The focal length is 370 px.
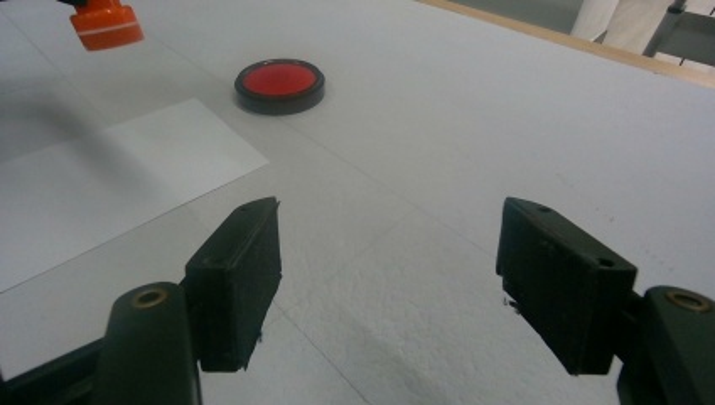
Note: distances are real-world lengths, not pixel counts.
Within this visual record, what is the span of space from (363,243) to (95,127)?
21.0cm

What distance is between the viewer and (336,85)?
30.2 centimetres

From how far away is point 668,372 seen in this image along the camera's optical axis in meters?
0.05

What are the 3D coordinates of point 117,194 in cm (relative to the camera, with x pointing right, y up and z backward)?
(-13.5, 0.4, -20.6)

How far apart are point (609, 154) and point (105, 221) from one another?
1.009 feet

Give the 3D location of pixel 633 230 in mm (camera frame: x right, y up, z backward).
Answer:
(147, -15, -194)

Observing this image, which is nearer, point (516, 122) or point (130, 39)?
point (130, 39)

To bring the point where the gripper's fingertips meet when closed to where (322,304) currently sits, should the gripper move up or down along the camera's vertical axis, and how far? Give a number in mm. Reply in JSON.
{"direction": "down", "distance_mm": 38}

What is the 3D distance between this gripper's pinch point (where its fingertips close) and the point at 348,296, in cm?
6.3

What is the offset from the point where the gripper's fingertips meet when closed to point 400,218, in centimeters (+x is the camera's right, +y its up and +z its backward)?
(1.5, -0.2, -8.5)

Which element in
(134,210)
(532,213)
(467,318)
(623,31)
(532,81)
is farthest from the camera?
(623,31)

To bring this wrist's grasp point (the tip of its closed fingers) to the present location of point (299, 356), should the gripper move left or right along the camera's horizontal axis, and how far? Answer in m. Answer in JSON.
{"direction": "left", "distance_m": 0.031}

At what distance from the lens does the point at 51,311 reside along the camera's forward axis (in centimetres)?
15.5

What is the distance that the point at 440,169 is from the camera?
228 mm

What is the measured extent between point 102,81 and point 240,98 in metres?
0.12

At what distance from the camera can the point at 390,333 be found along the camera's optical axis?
151mm

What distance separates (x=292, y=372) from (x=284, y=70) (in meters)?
0.23

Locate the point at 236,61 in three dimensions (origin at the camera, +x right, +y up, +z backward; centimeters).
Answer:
(-10.8, 12.7, -33.0)

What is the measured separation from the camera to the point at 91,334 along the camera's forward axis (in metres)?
0.15

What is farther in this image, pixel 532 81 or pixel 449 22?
pixel 449 22

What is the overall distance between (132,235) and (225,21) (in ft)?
1.00

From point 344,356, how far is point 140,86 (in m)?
0.27

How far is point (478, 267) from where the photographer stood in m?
0.17

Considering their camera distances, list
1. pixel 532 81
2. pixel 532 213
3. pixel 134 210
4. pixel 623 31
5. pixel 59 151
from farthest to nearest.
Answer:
1. pixel 623 31
2. pixel 532 81
3. pixel 59 151
4. pixel 134 210
5. pixel 532 213

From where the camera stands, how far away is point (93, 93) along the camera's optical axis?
0.28m

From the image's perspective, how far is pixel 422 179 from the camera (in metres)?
0.22

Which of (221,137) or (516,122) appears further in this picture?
(516,122)
